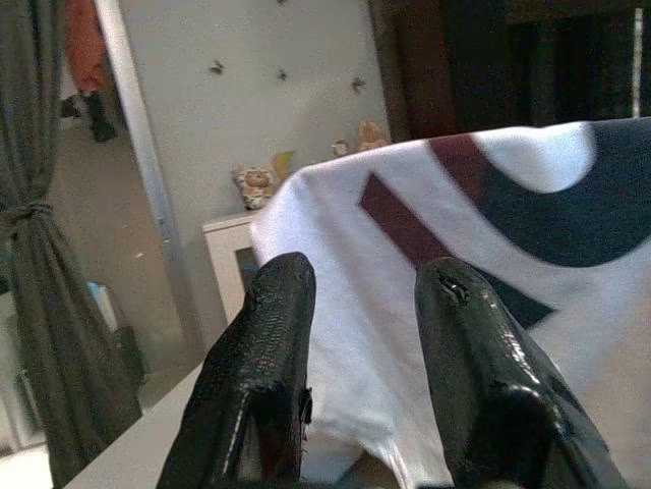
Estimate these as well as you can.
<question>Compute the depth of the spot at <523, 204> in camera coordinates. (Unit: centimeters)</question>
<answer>19.3</answer>
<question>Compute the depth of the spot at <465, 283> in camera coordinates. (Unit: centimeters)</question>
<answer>7.8</answer>
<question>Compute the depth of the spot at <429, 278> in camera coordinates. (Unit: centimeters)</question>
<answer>8.7</answer>
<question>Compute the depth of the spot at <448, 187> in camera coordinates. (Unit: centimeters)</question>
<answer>20.7</answer>
